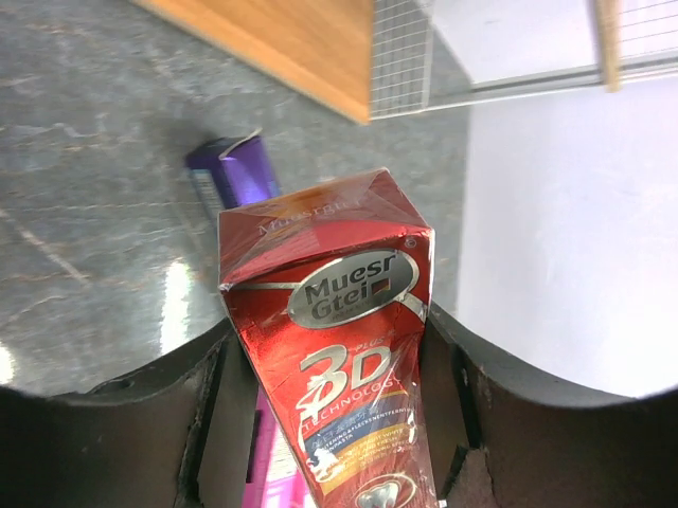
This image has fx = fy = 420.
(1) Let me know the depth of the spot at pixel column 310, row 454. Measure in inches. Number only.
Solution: 5.7
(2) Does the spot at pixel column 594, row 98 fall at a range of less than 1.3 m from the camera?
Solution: Yes.
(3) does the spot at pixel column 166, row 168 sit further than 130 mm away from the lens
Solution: Yes.
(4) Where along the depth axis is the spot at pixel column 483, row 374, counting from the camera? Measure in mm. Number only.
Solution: 80
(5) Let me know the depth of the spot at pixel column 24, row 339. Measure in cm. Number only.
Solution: 21.8
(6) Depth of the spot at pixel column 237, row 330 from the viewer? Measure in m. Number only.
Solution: 0.103
